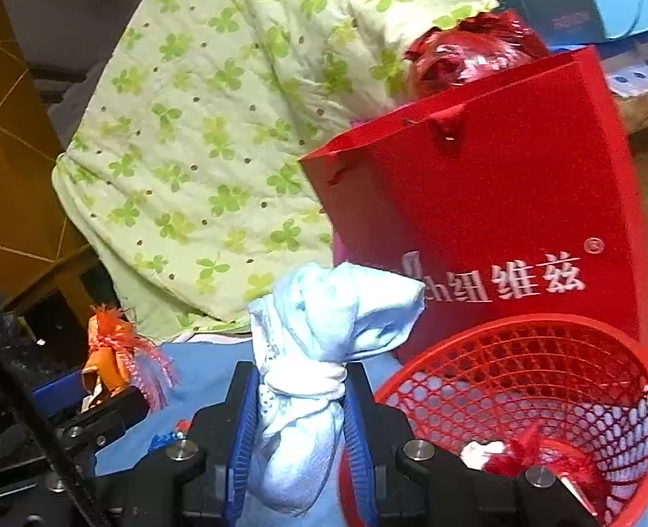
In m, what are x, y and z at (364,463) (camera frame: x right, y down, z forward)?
(0.010, 0.046, 0.084)

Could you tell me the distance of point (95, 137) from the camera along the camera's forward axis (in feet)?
3.993

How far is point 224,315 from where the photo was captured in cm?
112.3

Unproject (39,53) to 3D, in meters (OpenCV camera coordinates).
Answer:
(-2.475, -1.884, 2.556)

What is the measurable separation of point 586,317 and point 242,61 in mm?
1151

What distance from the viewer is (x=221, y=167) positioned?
1.195 meters

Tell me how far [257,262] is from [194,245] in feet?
0.725

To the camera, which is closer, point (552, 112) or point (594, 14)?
point (552, 112)

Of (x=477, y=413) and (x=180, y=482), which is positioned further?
(x=477, y=413)

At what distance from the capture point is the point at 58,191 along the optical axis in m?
1.233

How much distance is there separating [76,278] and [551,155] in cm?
138.0

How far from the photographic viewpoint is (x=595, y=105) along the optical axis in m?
0.208

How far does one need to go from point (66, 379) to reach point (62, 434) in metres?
0.060

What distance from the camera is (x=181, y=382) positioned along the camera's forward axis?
2.881ft

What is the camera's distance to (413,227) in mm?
342

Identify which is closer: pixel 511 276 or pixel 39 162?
pixel 511 276

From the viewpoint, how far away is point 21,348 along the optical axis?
1049mm

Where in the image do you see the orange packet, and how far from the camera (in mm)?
[117,348], 193 mm
